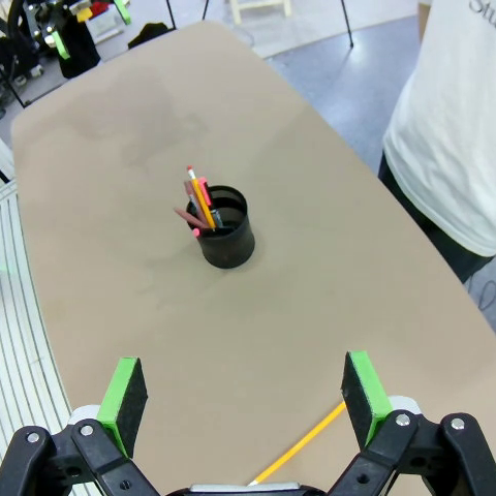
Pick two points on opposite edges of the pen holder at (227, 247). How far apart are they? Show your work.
True span ≈ 11.9 cm
Opposite edges: (226, 186), (226, 268)
Apparent span = 268 − 186 = 82 px
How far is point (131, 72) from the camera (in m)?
0.806
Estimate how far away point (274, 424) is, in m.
0.457
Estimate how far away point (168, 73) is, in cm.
77.9
